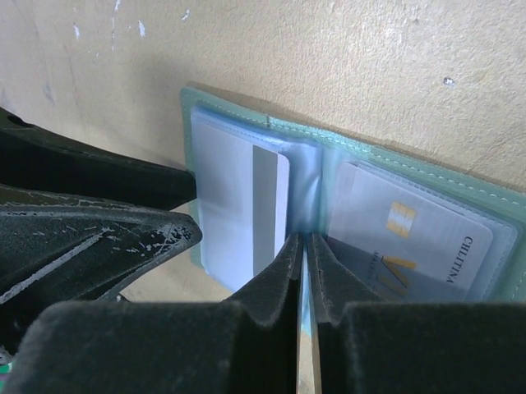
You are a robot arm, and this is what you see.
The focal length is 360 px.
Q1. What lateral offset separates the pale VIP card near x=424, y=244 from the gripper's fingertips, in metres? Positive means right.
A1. 0.040

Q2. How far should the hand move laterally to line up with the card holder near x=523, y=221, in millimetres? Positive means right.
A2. 63

